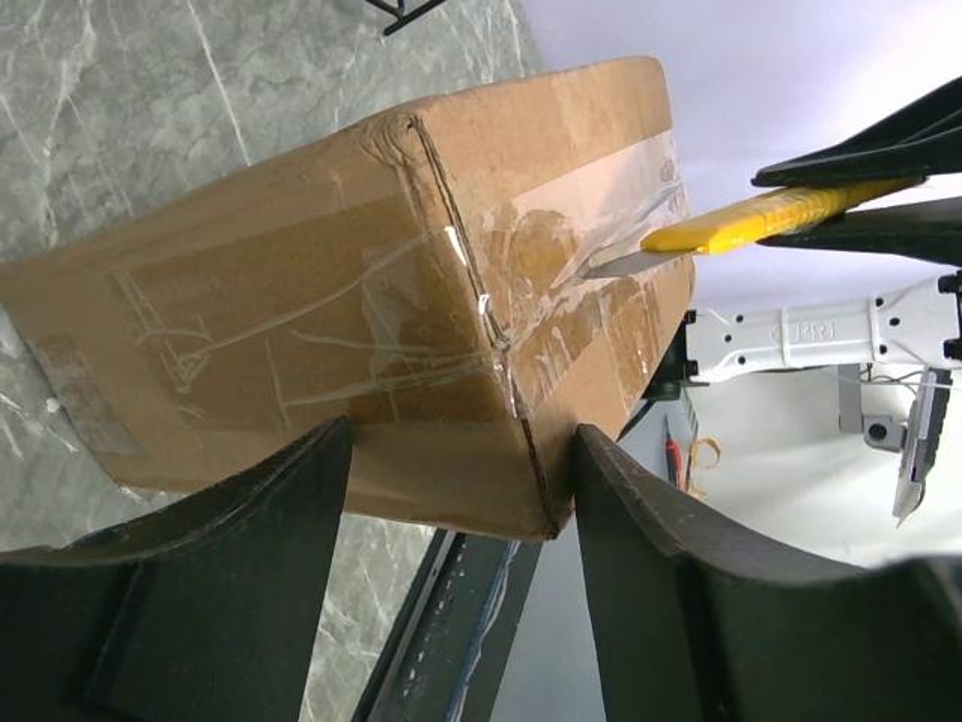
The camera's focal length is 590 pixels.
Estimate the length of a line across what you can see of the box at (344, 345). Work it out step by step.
Physical size ≈ 26.2 cm
Endpoints: (61, 400), (691, 278)
Size in the image = √((691 - 61)² + (400 - 278)²) = 642 px
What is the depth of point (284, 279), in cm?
13.4
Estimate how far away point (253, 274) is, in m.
0.14
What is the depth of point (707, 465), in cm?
118.0
